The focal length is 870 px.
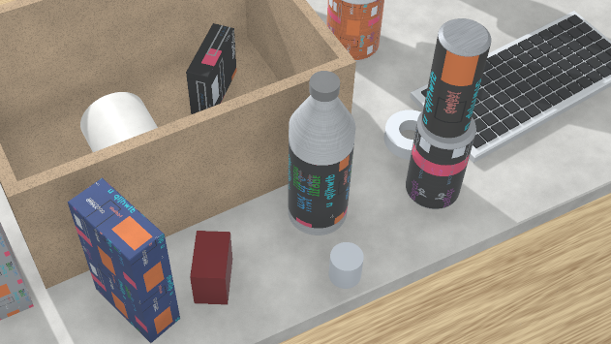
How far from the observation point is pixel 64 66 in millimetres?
1072

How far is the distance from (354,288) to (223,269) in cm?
15.3

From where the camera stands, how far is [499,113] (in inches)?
43.37

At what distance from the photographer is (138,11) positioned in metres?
1.066

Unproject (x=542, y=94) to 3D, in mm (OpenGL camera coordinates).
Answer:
(311, 102, -1124)

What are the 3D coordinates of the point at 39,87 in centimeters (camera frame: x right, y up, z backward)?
(-32.6, 10.3, -107.7)

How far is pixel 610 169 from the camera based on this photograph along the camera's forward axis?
107.3 cm

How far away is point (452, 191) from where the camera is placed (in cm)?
100.4

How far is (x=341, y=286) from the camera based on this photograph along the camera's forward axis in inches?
37.78

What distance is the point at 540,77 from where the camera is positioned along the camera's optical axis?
1.143 metres

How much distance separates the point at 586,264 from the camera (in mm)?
1819

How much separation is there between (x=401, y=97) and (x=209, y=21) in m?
0.271

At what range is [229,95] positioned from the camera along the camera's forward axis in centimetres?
112.9

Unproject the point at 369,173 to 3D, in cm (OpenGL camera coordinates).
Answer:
(7.8, -0.2, -106.0)
